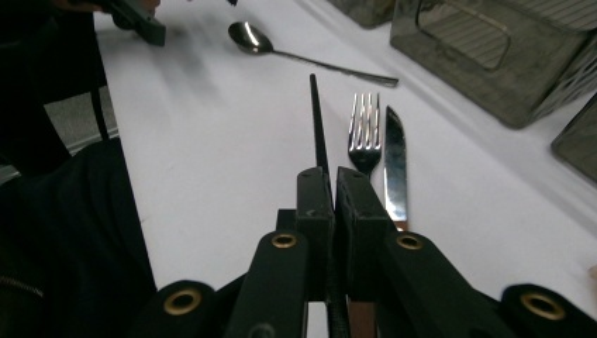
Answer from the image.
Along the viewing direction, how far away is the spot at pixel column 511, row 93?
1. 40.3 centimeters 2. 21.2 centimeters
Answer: 2
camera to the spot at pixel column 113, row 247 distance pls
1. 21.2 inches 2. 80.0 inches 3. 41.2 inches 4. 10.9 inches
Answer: 4
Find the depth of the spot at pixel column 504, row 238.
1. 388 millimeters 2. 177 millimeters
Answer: 2
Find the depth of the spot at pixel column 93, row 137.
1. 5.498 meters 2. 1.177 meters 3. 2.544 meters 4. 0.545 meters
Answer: 2
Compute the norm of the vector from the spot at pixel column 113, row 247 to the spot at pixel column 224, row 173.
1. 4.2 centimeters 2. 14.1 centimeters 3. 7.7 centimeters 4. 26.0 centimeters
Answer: 2
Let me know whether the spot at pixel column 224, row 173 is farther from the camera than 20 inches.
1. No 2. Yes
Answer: 1
